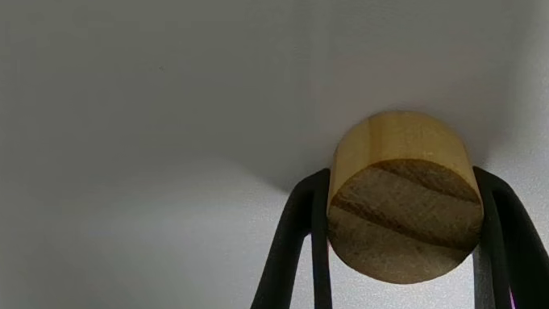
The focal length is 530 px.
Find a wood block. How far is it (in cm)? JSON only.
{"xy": [405, 201], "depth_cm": 9.4}
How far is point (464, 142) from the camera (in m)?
0.116
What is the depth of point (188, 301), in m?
0.142
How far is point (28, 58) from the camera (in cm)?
9.9
